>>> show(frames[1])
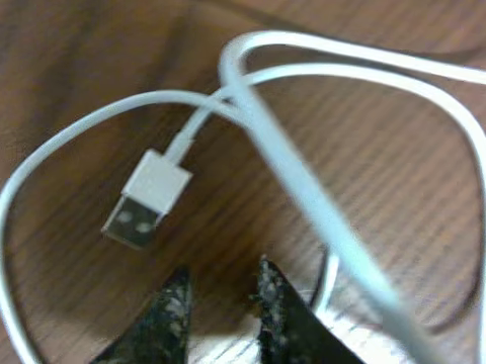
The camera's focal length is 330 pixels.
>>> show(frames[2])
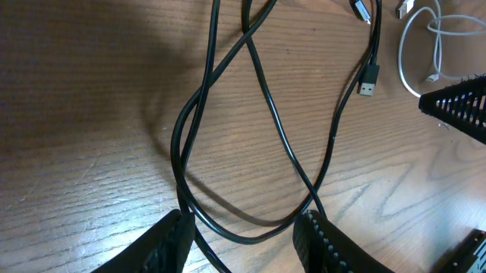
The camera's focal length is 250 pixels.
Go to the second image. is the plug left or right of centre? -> right
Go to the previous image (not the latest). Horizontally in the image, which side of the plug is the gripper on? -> right
